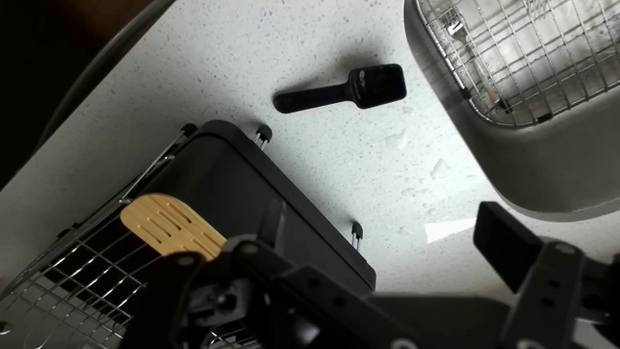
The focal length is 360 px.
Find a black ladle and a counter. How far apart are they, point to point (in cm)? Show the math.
Black ladle: pixel (340, 92), depth ≈ 38.2 cm
Counter: pixel (339, 160), depth ≈ 45.1 cm
Difference in the image plane ≈ 7.0 cm
Depth difference = 45.1 - 38.2 = 6.9 cm
Straight-line distance = √(difference in the image plane² + depth difference²) = √(7.0² + 6.9²) = 9.8 cm
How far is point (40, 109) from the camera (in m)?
1.334
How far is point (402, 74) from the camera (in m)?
0.349
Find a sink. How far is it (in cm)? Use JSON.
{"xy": [547, 169], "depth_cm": 56.1}
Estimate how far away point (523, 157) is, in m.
0.597
